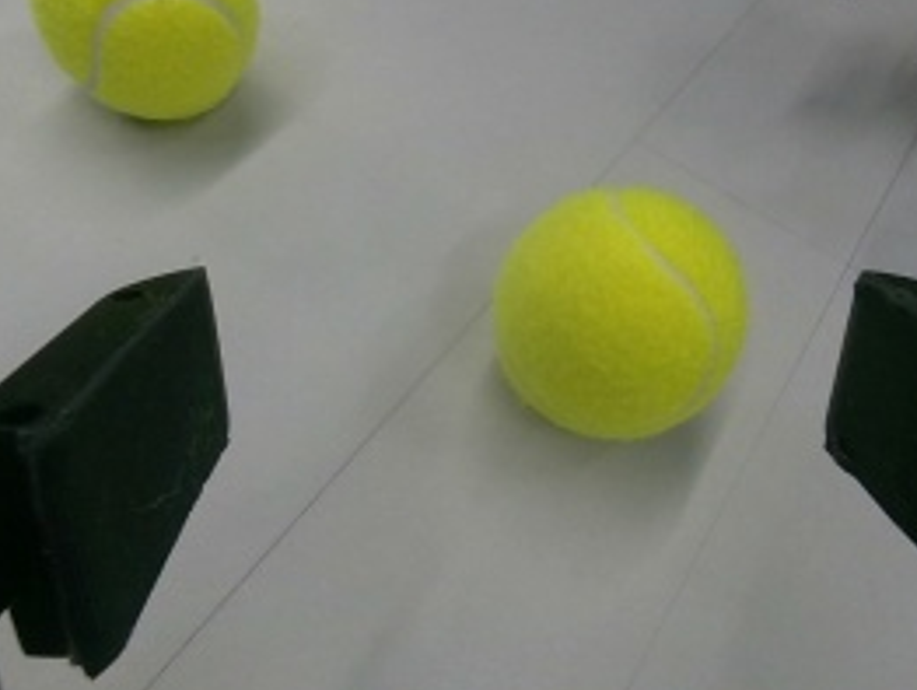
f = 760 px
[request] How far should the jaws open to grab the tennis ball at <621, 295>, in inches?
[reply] 2.5
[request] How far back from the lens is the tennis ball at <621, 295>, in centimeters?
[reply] 17.4
